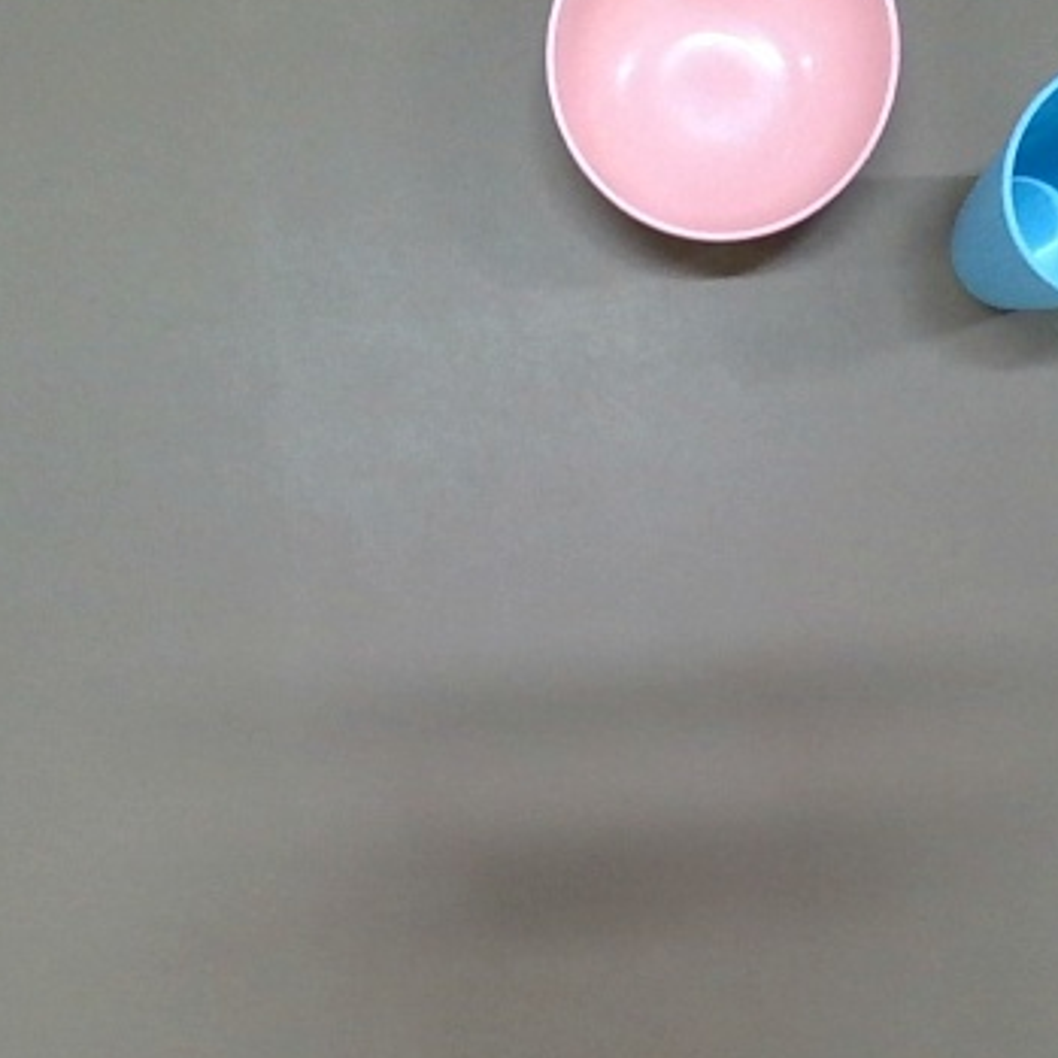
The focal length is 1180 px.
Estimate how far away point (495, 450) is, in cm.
52.5
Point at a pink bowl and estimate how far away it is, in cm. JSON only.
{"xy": [719, 83], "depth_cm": 48.8}
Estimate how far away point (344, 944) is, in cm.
56.2
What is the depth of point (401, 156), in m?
0.507
